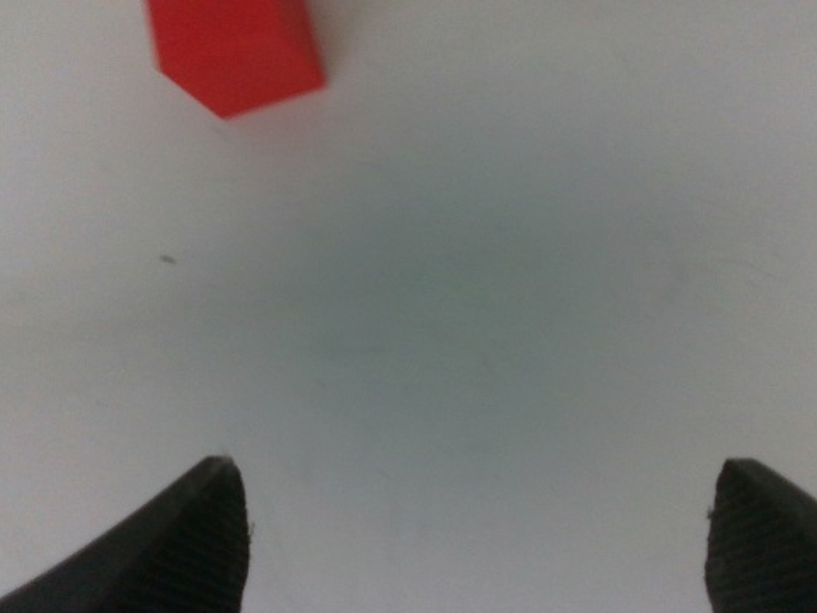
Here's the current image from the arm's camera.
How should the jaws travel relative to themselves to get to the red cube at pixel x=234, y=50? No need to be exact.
Left 0.08 metres, up 0.06 metres and forward 0.20 metres.
